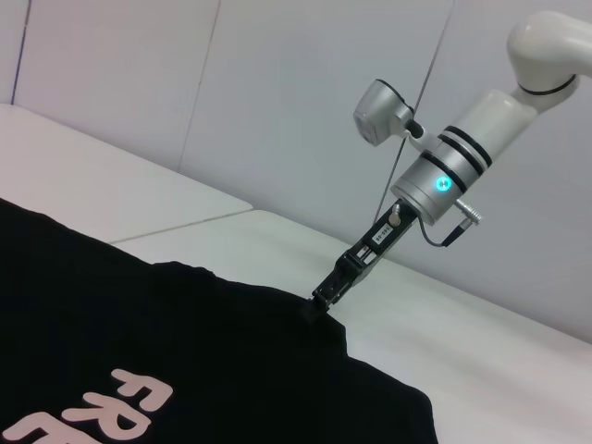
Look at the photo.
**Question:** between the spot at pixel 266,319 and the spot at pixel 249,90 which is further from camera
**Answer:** The spot at pixel 249,90.

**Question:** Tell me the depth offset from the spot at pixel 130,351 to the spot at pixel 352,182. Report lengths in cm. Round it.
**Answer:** Approximately 46 cm.

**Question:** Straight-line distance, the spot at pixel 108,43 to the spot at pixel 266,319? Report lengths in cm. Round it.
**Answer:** Approximately 67 cm.

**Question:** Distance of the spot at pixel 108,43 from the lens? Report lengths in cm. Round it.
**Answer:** Approximately 97 cm.

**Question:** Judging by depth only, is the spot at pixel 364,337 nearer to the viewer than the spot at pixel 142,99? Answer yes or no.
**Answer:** Yes.

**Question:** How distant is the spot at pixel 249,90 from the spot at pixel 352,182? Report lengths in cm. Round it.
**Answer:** Approximately 22 cm.

